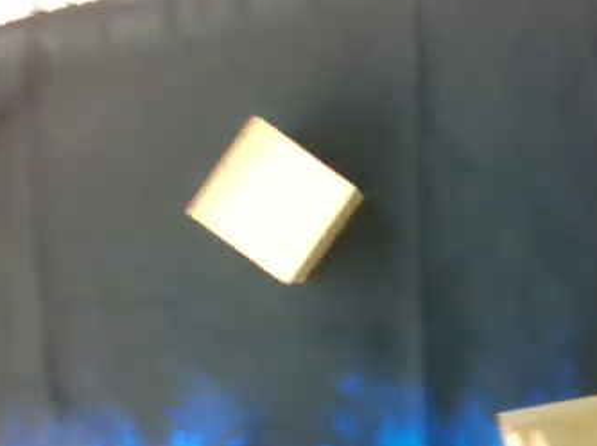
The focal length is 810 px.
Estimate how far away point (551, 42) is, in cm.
45.6
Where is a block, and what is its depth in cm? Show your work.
Pixel: (275, 203)
Edges: (240, 251), (309, 155)
Apparent span = sqrt((309 - 240)**2 + (251 - 155)**2) = 118 px
Physical span ~ 6.0 cm
Distance = focal length * physical span / apparent span = 810 * 6.0 / 118 = 41.2 cm
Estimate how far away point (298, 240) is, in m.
0.41
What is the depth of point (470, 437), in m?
0.47
